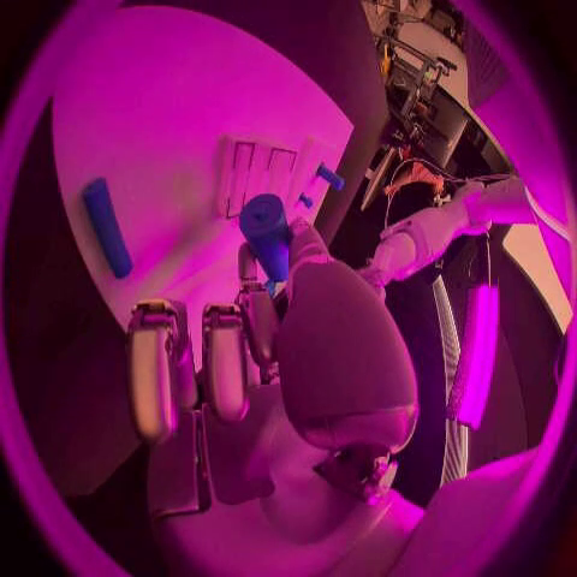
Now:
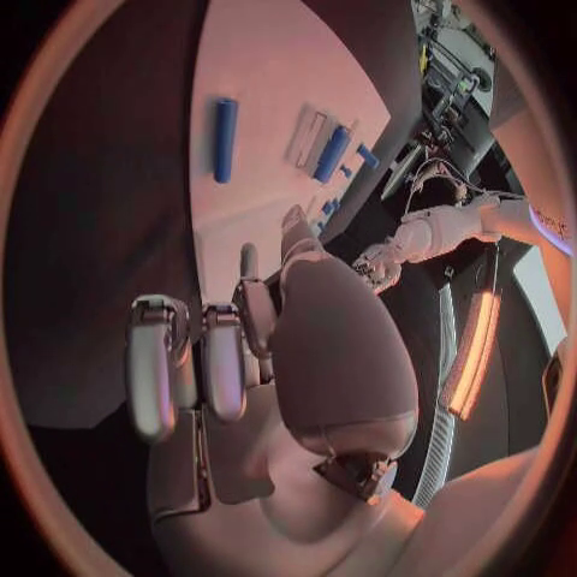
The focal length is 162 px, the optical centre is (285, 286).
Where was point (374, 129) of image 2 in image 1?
[336, 144]
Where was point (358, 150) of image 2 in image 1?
[318, 173]
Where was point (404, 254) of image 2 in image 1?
[388, 274]
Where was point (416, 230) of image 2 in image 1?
[398, 244]
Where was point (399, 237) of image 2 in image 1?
[380, 257]
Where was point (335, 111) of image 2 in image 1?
[273, 133]
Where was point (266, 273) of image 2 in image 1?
hidden
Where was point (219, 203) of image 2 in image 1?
[140, 292]
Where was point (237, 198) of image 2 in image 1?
[161, 279]
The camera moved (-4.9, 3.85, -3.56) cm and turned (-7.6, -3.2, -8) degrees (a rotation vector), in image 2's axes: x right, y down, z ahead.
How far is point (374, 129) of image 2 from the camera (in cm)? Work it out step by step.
Same point in image 1: (336, 144)
Lens distortion: too large to triangulate
Depth by eye ≈ 23.5 cm
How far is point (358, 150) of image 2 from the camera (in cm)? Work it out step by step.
Same point in image 1: (318, 173)
Lens distortion: too large to triangulate
Depth by eye ≈ 24.3 cm
